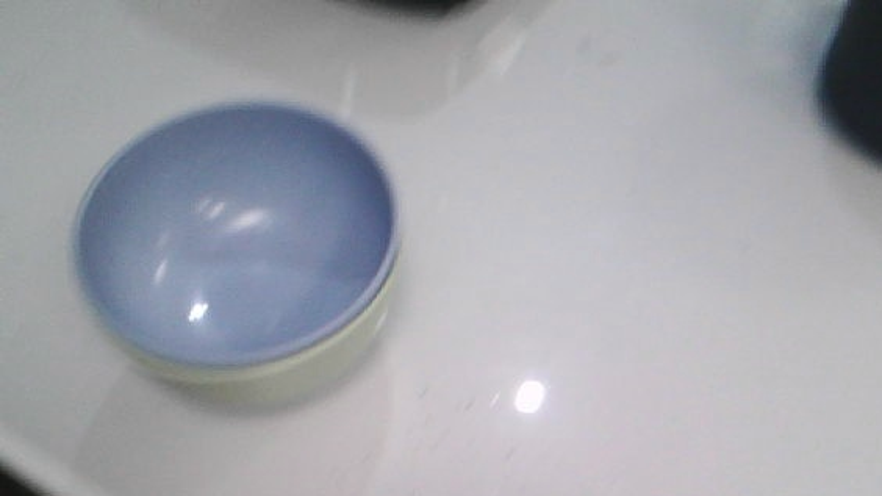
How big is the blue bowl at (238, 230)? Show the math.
True span ~ 13.7 cm
Edge pixels: (79, 276), (391, 198)
Apparent span = sqrt((391 - 79)**2 + (276 - 198)**2) = 322 px
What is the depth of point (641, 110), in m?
0.520
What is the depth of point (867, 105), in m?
0.481
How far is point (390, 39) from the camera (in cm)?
56.2
